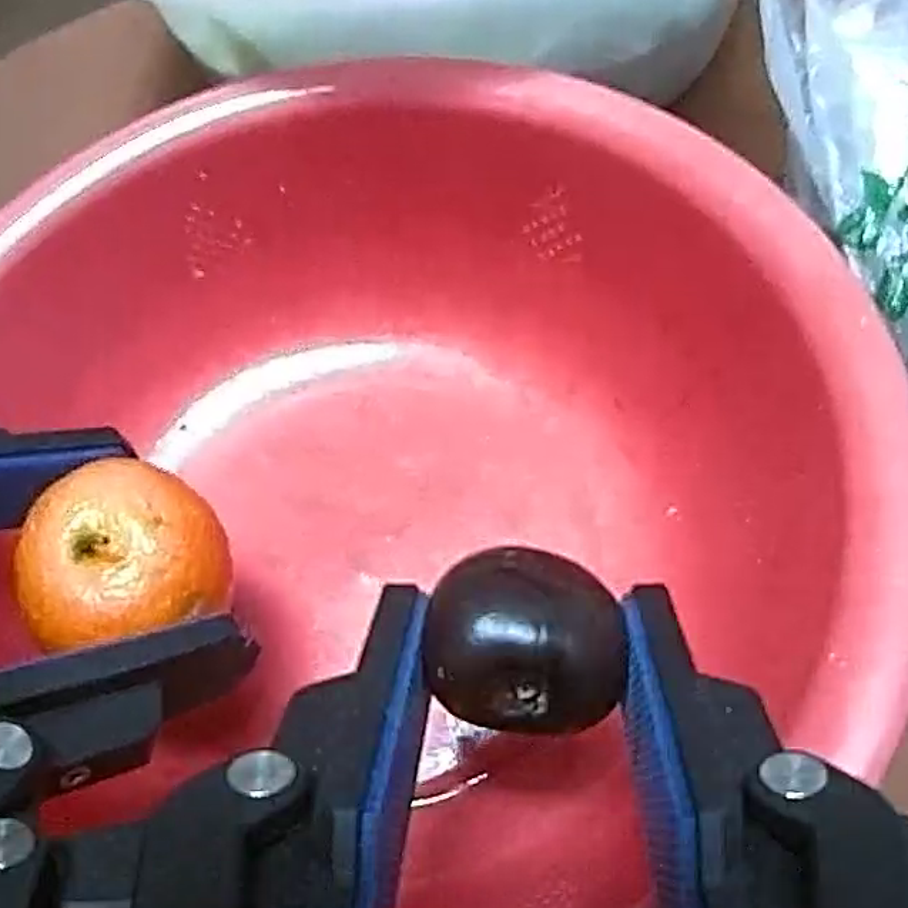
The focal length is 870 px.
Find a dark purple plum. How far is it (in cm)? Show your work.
Location: (522, 639)
Opposite edges: (521, 734), (528, 548)
Apparent span = √((528 − 521)² + (734 − 548)²) = 186 px
Real span ≈ 2.5 cm
Distance from the camera = focal length × real span ÷ apparent span = 870 × 2.5 ÷ 186 = 11.7 cm
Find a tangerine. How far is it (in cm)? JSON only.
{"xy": [123, 553], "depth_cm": 12.5}
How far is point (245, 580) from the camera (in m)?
0.177
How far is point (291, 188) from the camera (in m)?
0.191
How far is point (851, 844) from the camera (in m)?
0.065
